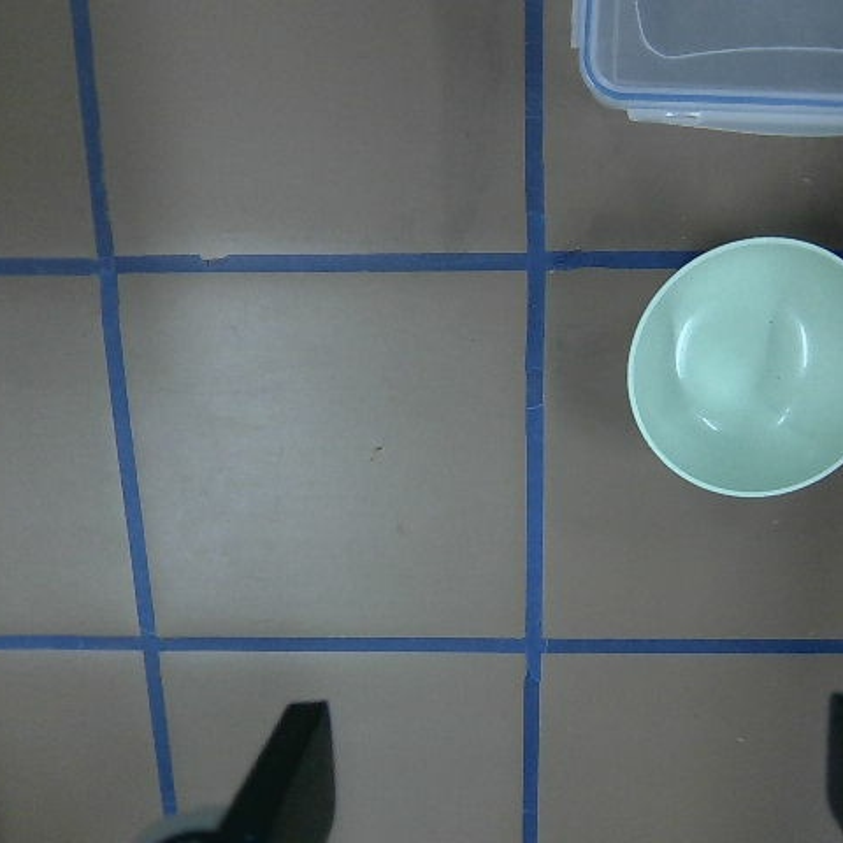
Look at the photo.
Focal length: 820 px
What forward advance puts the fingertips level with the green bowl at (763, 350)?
32 cm from the fingertips.
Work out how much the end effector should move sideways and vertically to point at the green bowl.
Just 13 cm to the right and 6 cm up.
